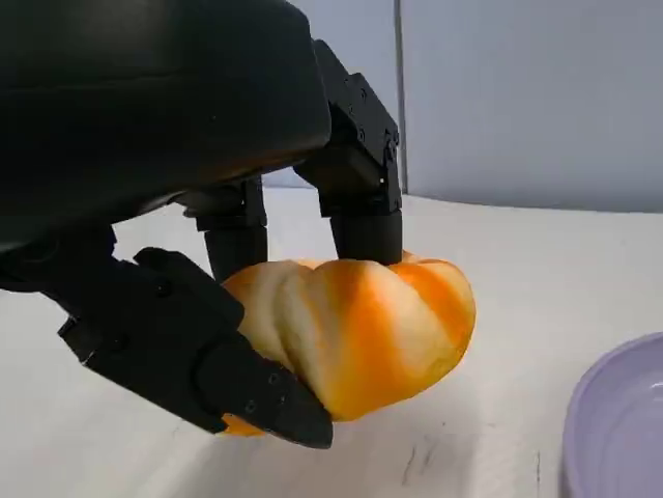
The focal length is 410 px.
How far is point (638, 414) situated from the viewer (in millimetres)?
182

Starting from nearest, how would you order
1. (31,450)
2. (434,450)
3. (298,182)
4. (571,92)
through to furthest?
(434,450) < (31,450) < (571,92) < (298,182)

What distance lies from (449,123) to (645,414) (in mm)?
315

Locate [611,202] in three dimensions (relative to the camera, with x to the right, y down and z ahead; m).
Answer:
(0.276, -0.048, 0.406)

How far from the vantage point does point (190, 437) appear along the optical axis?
0.209 meters

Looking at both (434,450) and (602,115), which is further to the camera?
(602,115)

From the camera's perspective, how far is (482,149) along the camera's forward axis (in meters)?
0.422

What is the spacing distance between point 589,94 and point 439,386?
309 mm

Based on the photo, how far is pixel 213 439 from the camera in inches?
8.16

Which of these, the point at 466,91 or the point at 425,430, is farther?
the point at 466,91

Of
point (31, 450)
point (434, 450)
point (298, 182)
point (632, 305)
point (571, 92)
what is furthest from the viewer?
point (298, 182)

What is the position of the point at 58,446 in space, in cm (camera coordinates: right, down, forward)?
(-14.7, 10.4, 21.3)

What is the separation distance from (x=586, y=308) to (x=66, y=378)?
0.343 metres

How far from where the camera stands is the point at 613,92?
14.03 inches

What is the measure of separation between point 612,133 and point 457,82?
5.91 inches

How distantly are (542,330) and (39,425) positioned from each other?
0.987 feet

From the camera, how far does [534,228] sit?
1.245 feet

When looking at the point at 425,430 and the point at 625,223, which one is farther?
the point at 625,223

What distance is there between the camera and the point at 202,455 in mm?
199

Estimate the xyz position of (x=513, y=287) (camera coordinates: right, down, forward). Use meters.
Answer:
(0.129, 0.027, 0.299)

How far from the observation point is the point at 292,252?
15.00 inches

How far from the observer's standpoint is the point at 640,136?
36.7 centimetres

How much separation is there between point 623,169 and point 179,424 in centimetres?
43.2
